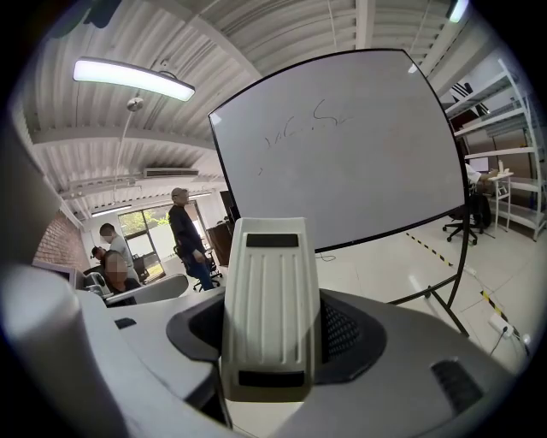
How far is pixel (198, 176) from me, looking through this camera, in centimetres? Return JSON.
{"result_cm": 357.0}

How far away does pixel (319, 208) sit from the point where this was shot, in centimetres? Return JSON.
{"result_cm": 51.9}

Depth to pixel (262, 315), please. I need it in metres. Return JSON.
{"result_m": 0.065}

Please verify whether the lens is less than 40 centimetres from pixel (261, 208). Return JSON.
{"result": false}

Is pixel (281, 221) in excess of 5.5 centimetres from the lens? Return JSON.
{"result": true}

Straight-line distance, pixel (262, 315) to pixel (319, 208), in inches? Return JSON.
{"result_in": 19.9}

